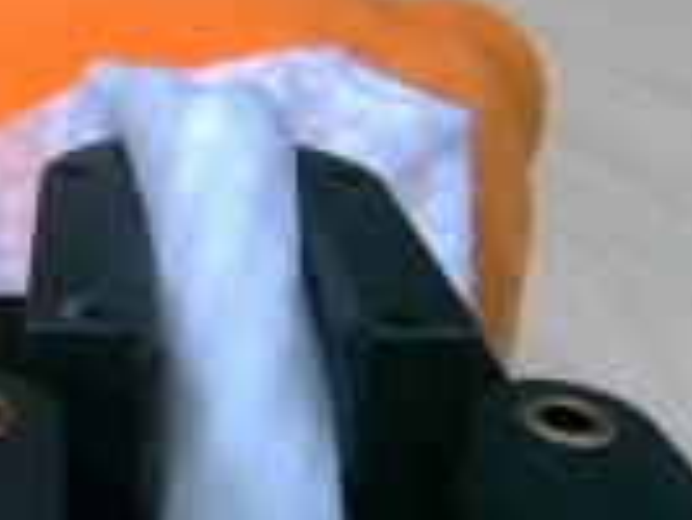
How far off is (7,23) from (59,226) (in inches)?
2.14

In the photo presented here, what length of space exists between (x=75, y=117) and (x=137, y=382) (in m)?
0.052

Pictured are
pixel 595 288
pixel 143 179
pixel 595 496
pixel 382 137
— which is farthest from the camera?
pixel 595 288

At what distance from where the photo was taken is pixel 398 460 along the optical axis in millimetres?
78

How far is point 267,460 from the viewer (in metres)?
0.080

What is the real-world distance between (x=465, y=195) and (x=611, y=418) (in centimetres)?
5.0

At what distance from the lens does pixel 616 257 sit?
0.830 ft

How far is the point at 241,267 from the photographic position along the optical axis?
0.088 m

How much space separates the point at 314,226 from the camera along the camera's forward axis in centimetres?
9.1

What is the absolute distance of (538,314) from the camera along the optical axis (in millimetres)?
241

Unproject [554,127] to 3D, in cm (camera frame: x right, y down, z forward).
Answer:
(4.6, -3.1, 27.8)

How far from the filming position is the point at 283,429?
8.1 cm

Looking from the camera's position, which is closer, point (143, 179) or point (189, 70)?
point (143, 179)

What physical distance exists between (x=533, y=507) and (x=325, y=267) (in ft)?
0.088

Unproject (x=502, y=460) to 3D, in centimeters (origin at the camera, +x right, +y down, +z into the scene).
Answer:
(0.8, 1.1, 6.9)

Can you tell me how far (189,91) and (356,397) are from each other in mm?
34

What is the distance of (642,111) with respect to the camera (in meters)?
0.285

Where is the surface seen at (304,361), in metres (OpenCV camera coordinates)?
(-0.003, 0.007, 0.085)

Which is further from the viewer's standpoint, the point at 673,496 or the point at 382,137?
the point at 382,137

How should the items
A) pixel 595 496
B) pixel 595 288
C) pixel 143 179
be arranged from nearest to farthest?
pixel 595 496, pixel 143 179, pixel 595 288

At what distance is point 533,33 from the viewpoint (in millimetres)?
301

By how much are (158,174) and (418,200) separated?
32mm

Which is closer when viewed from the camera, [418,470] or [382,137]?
[418,470]
